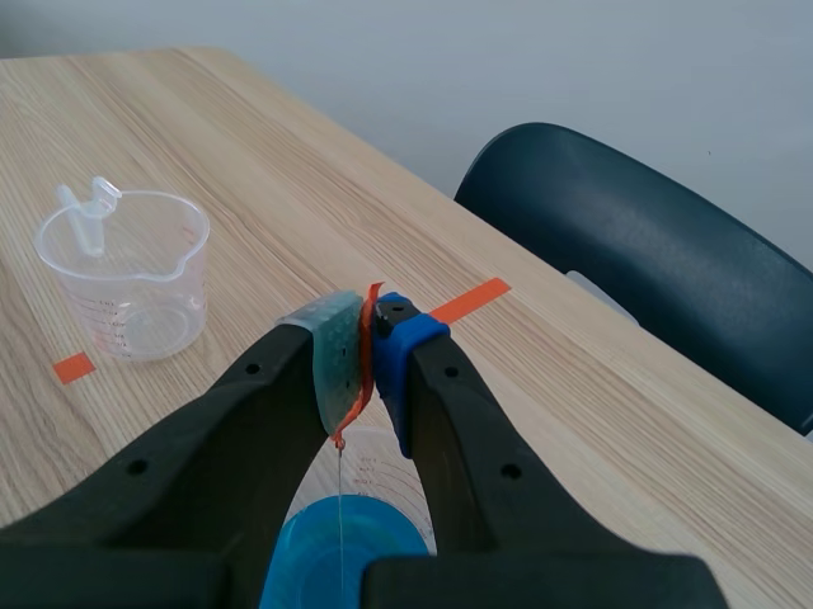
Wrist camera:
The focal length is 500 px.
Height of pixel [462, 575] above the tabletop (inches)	9
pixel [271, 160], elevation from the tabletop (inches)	0
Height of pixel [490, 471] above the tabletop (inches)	9
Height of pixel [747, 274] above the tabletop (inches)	2
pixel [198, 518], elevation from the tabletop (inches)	8
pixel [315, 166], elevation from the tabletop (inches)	0
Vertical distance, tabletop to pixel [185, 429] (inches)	8
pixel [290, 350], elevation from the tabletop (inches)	8
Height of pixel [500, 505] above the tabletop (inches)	9
